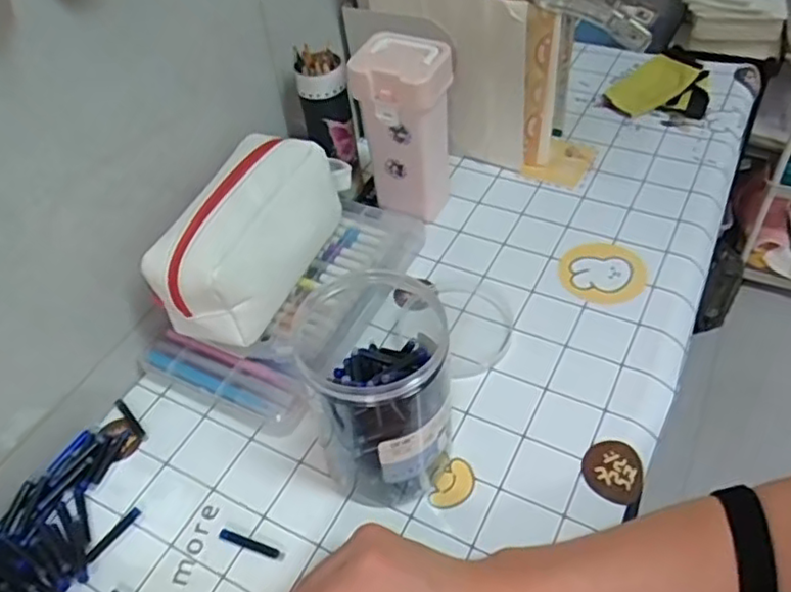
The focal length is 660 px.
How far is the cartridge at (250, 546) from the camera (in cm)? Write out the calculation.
Edges: (219, 532), (280, 556)
Actual size ≈ 4.7 cm
Apparent size = sqrt((280 - 219)^2 + (556 - 532)^2) = 66 px
Depth = focal length * actual size / apparent size = 660 * 4.7 / 66 = 47.0 cm
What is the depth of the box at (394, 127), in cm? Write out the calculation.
Edges: (401, 33), (395, 211)
Actual size ≈ 17.6 cm
Apparent size = sqrt((401 - 395)^2 + (211 - 33)^2) = 178 px
Depth = focal length * actual size / apparent size = 660 * 17.6 / 178 = 65.3 cm
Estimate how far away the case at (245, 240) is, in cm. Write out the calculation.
Edges: (311, 141), (176, 331)
Actual size ≈ 19.6 cm
Apparent size = sqrt((311 - 176)^2 + (331 - 141)^2) = 233 px
Depth = focal length * actual size / apparent size = 660 * 19.6 / 233 = 55.5 cm
